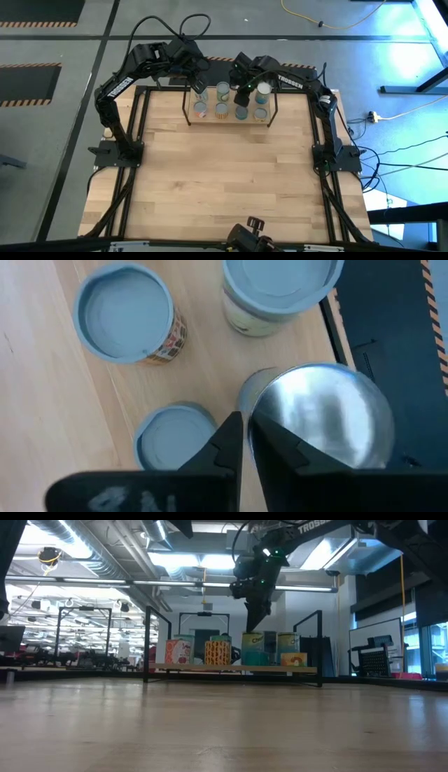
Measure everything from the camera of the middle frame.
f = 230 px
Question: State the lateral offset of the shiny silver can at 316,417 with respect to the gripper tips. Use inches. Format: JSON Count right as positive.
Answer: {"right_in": 1.3}

